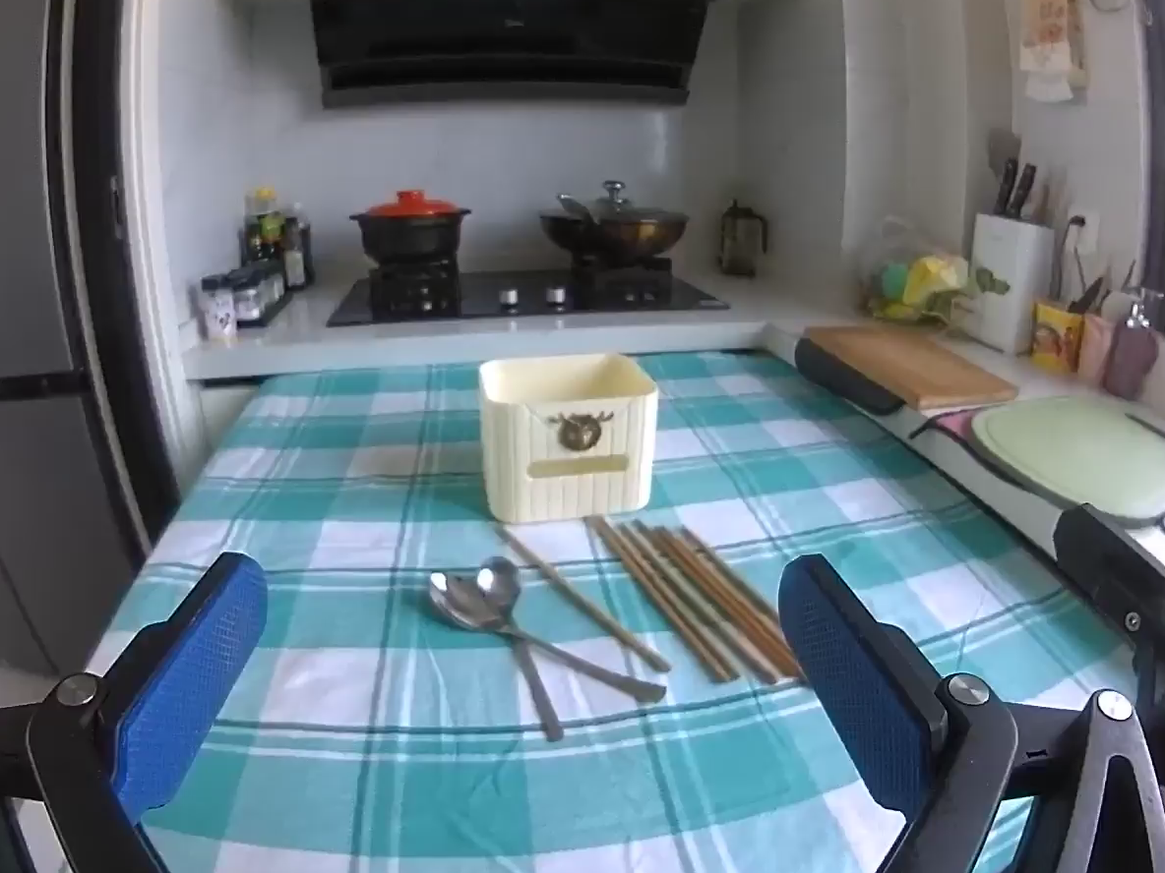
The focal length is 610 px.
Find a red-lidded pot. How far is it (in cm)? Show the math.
Location: (408, 229)
Endpoints: (361, 229), (460, 222)
Apparent size = √((460 − 361)² + (229 − 222)²) = 99 px
Physical size ≈ 19.9 cm
Depth = focal length × physical size ÷ apparent size = 610 × 19.9 ÷ 99 = 122.6 cm
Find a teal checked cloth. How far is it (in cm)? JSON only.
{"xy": [671, 859], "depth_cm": 24.4}
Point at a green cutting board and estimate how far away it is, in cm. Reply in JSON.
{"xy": [1037, 446], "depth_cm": 49.9}
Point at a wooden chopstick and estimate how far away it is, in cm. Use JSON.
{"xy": [638, 646], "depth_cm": 40.9}
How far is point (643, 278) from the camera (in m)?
1.222
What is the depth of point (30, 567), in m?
0.953
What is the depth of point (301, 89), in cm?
130.1
